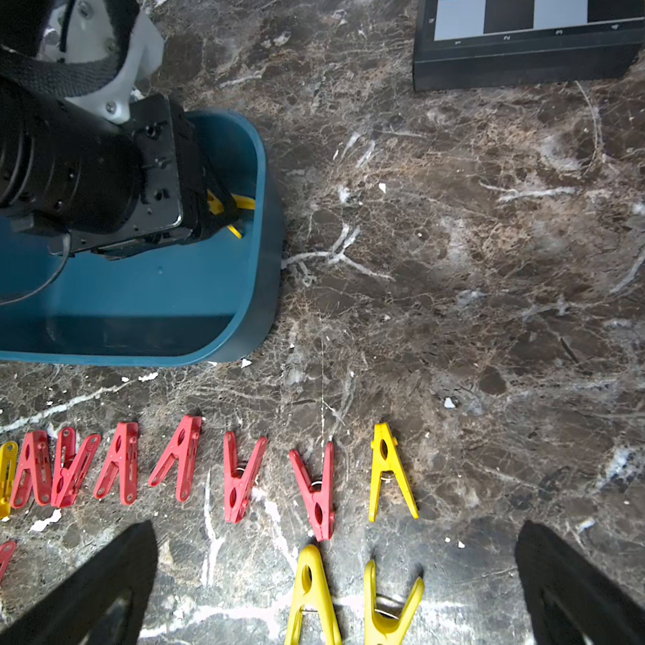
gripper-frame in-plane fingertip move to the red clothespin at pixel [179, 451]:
Left 11.3 cm / down 10.1 cm
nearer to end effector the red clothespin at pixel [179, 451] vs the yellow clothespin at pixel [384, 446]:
The yellow clothespin
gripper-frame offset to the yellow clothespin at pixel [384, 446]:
Right 3.1 cm / down 8.0 cm / forward 11.8 cm
